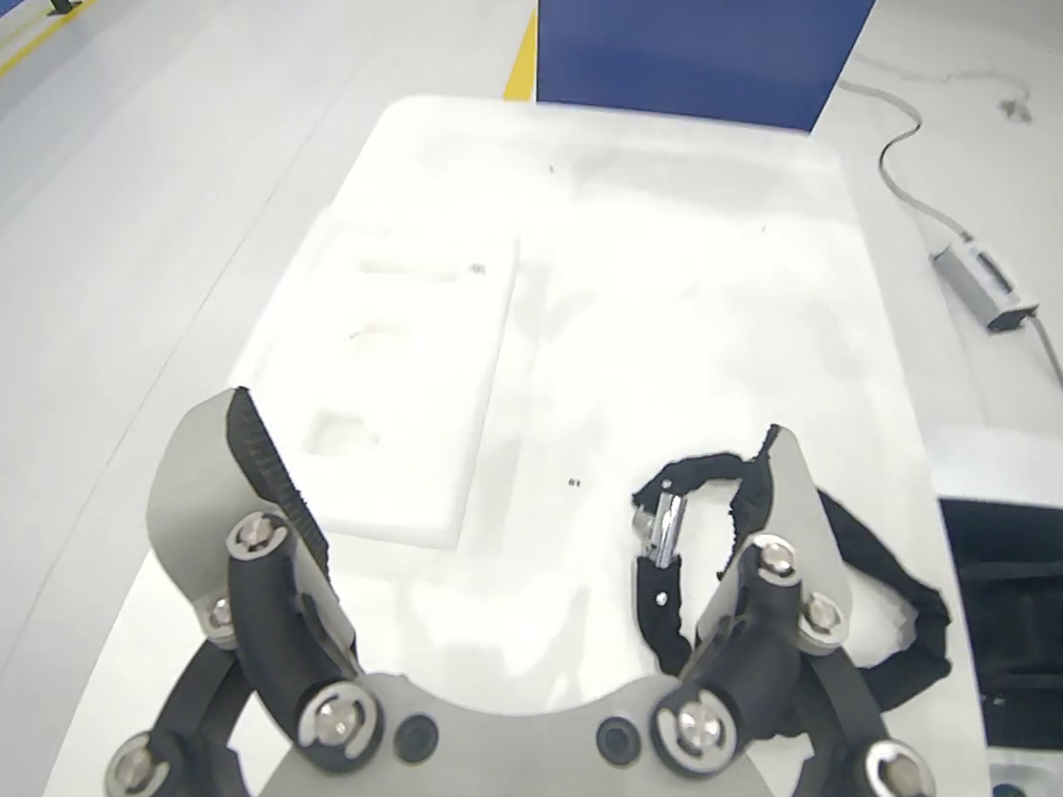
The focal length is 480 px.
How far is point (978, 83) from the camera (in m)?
1.850
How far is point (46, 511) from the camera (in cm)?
98.0
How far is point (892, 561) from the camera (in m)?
0.323
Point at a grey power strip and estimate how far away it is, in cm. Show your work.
Location: (970, 272)
Edges: (944, 250), (1020, 324)
Size in the image = √((1020 - 944)² + (324 - 250)²) = 106 px
True size ≈ 27.8 cm
Distance = focal length · true size / size in the image = 480 · 27.8 / 106 = 125.9 cm
